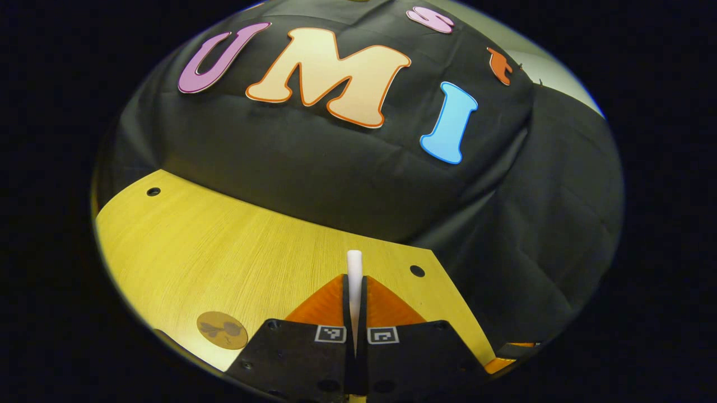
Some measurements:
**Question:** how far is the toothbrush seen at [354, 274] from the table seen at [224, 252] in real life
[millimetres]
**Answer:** 360

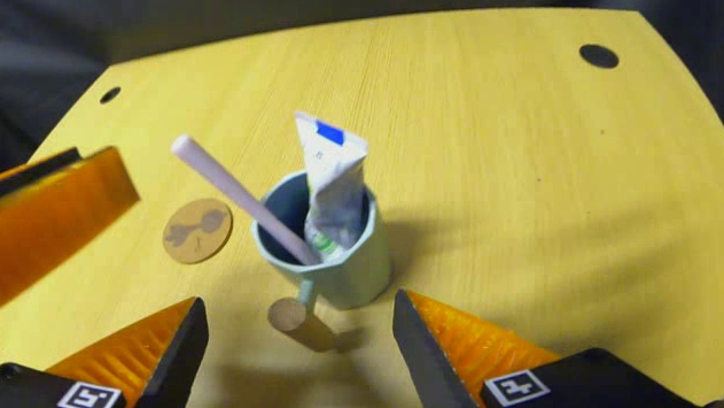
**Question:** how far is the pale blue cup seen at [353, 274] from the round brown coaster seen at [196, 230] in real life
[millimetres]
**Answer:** 201

